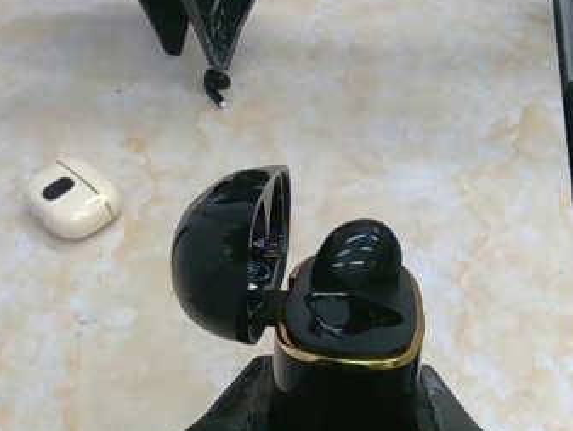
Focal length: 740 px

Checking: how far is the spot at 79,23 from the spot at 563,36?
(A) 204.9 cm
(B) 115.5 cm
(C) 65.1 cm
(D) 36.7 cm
(D) 36.7 cm
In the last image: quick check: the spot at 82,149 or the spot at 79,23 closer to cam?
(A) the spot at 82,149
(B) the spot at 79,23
(A) the spot at 82,149
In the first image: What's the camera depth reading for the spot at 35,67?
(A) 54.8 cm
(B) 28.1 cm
(A) 54.8 cm
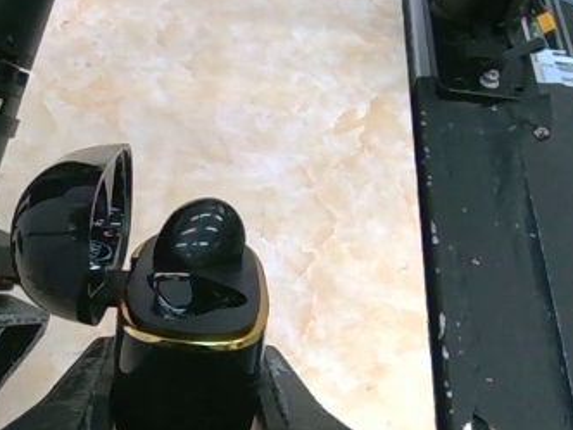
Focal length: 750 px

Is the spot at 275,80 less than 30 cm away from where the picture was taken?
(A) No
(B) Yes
(A) No
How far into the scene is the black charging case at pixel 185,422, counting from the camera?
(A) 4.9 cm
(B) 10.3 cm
(B) 10.3 cm
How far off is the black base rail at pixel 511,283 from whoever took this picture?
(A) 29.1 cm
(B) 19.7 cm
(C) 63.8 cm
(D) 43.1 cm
(D) 43.1 cm
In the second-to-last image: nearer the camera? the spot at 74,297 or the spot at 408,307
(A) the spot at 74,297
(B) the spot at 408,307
(B) the spot at 408,307
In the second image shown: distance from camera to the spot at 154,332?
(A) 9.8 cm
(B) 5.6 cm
(A) 9.8 cm
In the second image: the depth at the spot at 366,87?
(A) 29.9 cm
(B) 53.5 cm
(B) 53.5 cm
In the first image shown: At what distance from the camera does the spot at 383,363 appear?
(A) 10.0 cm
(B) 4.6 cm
(A) 10.0 cm
